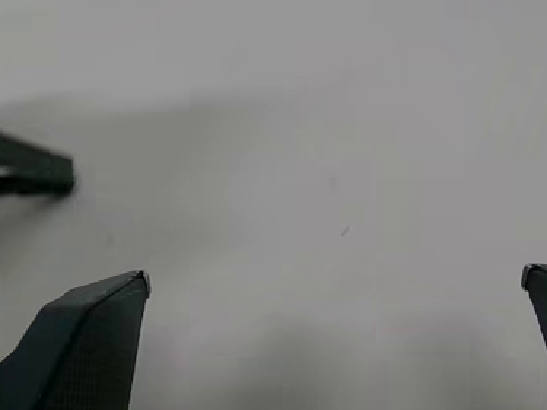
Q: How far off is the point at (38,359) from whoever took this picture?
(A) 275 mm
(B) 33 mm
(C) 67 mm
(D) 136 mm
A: (C)
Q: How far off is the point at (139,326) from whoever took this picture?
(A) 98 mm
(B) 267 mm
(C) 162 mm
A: (A)
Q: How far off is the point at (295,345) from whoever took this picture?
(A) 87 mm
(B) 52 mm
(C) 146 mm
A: (C)
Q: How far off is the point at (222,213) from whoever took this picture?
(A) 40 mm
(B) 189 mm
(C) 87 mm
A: (B)
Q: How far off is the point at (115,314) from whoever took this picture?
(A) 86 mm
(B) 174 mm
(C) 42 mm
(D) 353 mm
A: (A)
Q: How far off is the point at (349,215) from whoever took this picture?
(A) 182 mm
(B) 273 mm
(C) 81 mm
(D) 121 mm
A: (A)
